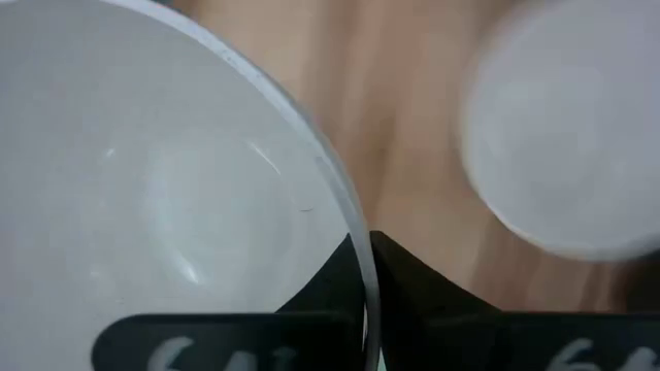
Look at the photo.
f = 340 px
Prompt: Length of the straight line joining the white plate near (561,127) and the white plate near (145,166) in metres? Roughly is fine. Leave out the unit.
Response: 0.28

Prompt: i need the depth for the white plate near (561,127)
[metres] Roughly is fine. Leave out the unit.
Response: 0.26

